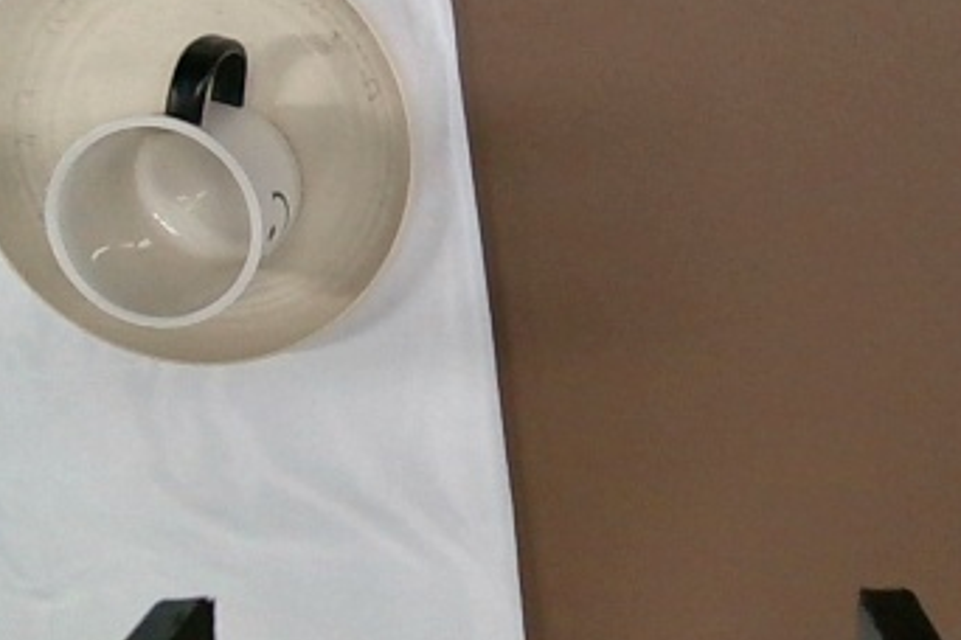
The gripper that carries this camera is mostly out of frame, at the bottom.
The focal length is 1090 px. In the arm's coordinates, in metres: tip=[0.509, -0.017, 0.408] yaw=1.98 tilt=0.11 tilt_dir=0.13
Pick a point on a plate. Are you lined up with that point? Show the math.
Plate: pixel (338, 91)
Spot straight below the gripper: (604, 161)
Offset right in the picture ~ -0.132 m
Offset up in the picture ~ 0.040 m
Picture right, in the arm's axes = (cos(yaw), sin(yaw)) = (cos(1.98), sin(1.98)) = (-0.398, 0.917)
Picture up, in the arm's axes = (-sin(yaw), cos(yaw)) = (-0.917, -0.398)
Move = offset right * picture right + offset up * picture up = -0.132 * (-0.398, 0.917) + 0.040 * (-0.917, -0.398) = (0.016, -0.137) m
New position = tip + move = (0.509, -0.017) + (0.016, -0.137) = (0.525, -0.154) m
Distance to move = sqrt(0.016**2 + (-0.137)**2) = 0.138 m
Lined up (within 0.02 m)? 0.138 >= 0.02, so no
